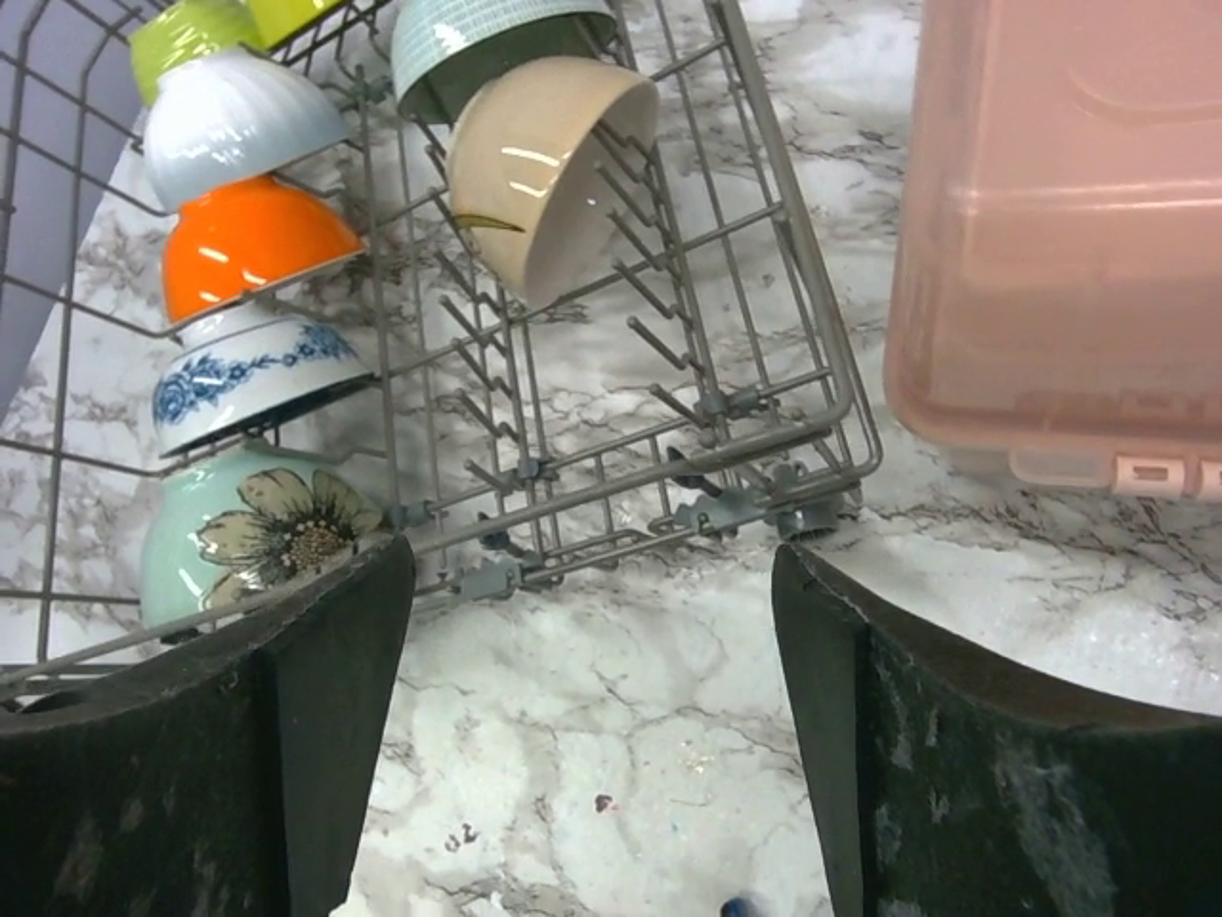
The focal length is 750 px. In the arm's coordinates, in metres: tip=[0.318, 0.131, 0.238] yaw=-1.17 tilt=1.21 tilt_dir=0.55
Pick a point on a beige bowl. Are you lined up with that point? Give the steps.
Beige bowl: pixel (531, 199)
Spot straight below the gripper: (799, 641)
Gap right in the picture ≈ -0.067 m
Gap up in the picture ≈ 0.167 m
Picture right, in the arm's axes = (cos(yaw), sin(yaw)) = (cos(-1.17), sin(-1.17)) = (0.390, -0.921)
Picture up, in the arm's axes = (-sin(yaw), cos(yaw)) = (0.921, 0.390)
Move = gap right × picture right + gap up × picture up = -0.067 × (0.390, -0.921) + 0.167 × (0.921, 0.390) = (0.128, 0.127) m
New position = tip + move = (0.318, 0.131) + (0.128, 0.127) = (0.446, 0.258) m
Length of the move = √(0.128² + 0.127²) = 0.180 m
Lined up (within 0.02 m)? 0.180 ≥ 0.02, so no
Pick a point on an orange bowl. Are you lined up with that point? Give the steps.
Orange bowl: pixel (256, 234)
Spot straight below the gripper: (799, 641)
Gap right in the picture ≈ -0.241 m
Gap up in the picture ≈ 0.212 m
Picture right, in the arm's axes = (cos(yaw), sin(yaw)) = (cos(-1.17), sin(-1.17)) = (0.390, -0.921)
Picture up, in the arm's axes = (-sin(yaw), cos(yaw)) = (0.921, 0.390)
Move = gap right × picture right + gap up × picture up = -0.241 × (0.390, -0.921) + 0.212 × (0.921, 0.390) = (0.101, 0.305) m
New position = tip + move = (0.318, 0.131) + (0.101, 0.305) = (0.419, 0.436) m
Length of the move = √(0.101² + 0.305²) = 0.321 m
Lined up (within 0.02 m)? 0.321 ≥ 0.02, so no
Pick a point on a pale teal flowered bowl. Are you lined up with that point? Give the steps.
Pale teal flowered bowl: pixel (252, 516)
Spot straight below the gripper: (799, 641)
Gap right in the picture ≈ -0.213 m
Gap up in the picture ≈ 0.056 m
Picture right, in the arm's axes = (cos(yaw), sin(yaw)) = (cos(-1.17), sin(-1.17)) = (0.390, -0.921)
Picture up, in the arm's axes = (-sin(yaw), cos(yaw)) = (0.921, 0.390)
Move = gap right × picture right + gap up × picture up = -0.213 × (0.390, -0.921) + 0.056 × (0.921, 0.390) = (-0.031, 0.218) m
New position = tip + move = (0.318, 0.131) + (-0.031, 0.218) = (0.287, 0.349) m
Length of the move = √((-0.031)² + 0.218²) = 0.220 m
Lined up (within 0.02 m)? 0.220 ≥ 0.02, so no
